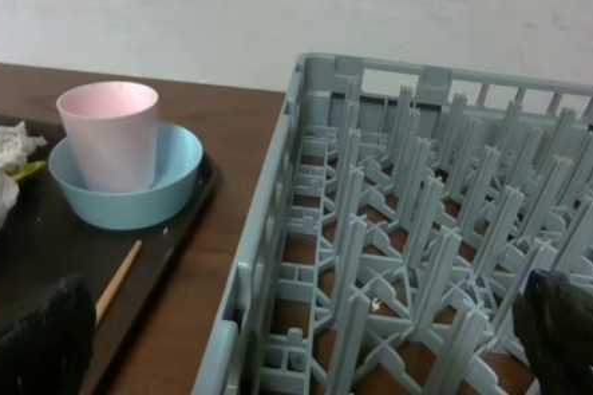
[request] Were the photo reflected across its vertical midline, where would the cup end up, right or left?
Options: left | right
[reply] right
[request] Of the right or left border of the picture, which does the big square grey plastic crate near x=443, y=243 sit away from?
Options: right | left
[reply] left
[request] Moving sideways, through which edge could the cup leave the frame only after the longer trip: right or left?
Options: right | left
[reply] right
